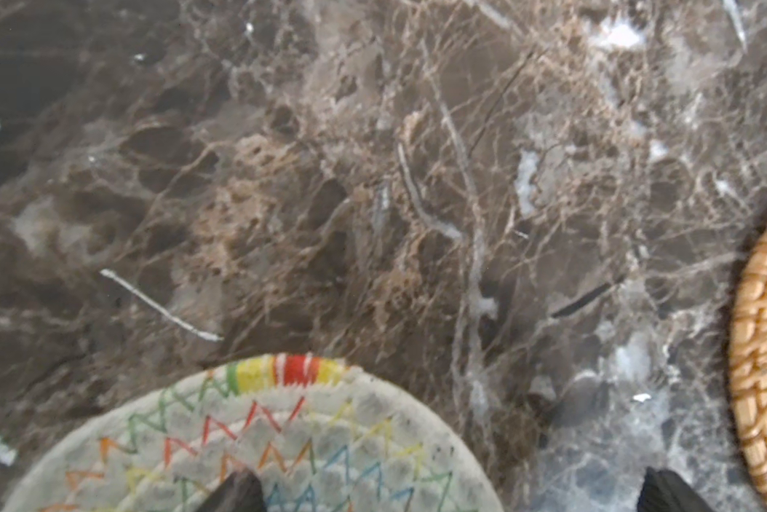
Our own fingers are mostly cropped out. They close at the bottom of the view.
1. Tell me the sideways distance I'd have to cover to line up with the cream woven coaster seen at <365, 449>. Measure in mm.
17 mm left.
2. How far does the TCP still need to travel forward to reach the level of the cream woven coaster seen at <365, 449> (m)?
0.011 m.
